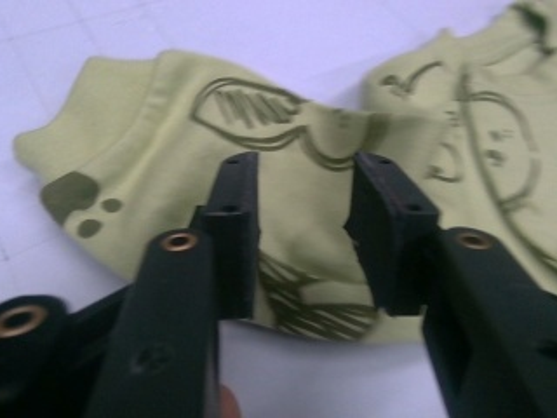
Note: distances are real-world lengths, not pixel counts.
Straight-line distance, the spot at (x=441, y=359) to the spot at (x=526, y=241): 8.3 centimetres.
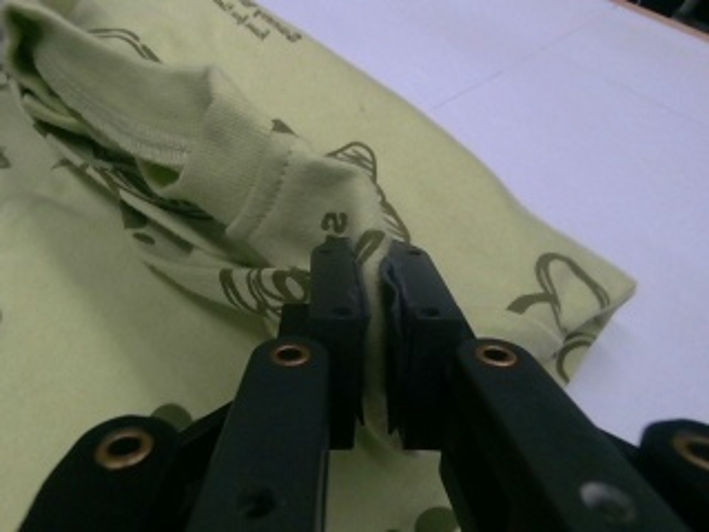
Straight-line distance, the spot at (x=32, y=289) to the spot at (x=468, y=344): 10.1 centimetres.
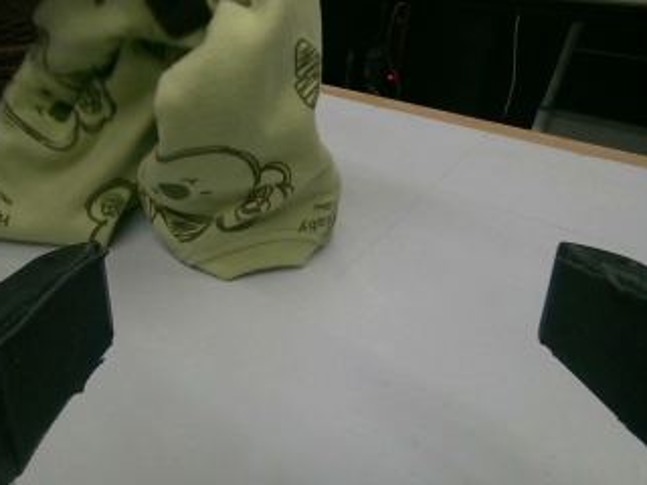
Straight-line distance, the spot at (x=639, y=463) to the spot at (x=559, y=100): 161.4 centimetres.
